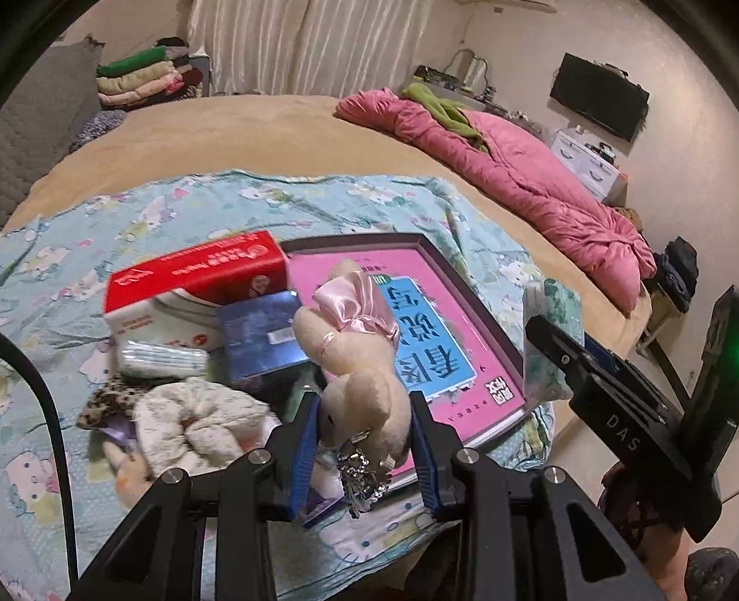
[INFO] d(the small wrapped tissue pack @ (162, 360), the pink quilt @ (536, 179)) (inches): 38.1
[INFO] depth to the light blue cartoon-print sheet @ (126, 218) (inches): 14.4
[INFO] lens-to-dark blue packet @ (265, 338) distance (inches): 8.5
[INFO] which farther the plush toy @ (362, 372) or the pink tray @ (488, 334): pink tray
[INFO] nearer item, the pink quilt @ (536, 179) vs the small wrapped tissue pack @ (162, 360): small wrapped tissue pack
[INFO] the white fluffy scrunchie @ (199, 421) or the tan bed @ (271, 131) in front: white fluffy scrunchie
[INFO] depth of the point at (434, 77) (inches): 97.5
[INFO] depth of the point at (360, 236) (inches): 15.9
